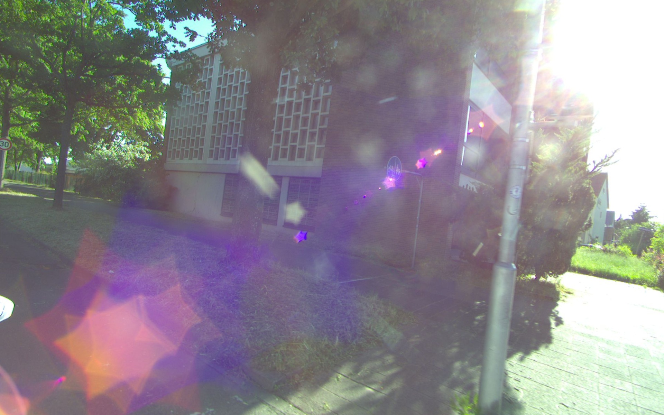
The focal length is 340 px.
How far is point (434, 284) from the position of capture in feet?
26.1

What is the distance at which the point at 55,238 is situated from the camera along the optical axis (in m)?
7.80

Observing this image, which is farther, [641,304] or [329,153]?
[329,153]

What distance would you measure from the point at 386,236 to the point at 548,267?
5.17 meters

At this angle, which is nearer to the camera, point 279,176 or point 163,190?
point 279,176

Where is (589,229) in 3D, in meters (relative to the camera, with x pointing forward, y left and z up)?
(8.75, -6.56, -0.31)

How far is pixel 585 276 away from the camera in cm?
1273

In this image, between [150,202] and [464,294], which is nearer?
[464,294]

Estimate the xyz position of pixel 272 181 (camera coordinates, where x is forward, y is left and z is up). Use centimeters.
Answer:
(1669, 298, 166)

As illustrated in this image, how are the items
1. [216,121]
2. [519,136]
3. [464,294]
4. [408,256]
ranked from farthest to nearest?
[216,121] → [408,256] → [464,294] → [519,136]

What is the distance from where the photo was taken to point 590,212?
8456 mm

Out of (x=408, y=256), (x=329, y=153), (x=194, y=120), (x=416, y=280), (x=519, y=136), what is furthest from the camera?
(x=194, y=120)

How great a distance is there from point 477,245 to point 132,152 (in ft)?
87.0

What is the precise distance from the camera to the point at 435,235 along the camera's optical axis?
37.2ft

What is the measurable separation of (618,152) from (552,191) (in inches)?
59.7

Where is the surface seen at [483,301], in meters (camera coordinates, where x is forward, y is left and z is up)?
(6.80, -2.99, -1.62)

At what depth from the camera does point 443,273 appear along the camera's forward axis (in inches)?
359

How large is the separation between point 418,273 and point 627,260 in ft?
53.0

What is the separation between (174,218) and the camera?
17.6 m

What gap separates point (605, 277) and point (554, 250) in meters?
6.88

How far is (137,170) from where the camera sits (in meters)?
22.1

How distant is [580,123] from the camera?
7.76 feet

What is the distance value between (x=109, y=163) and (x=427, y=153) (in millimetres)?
24063
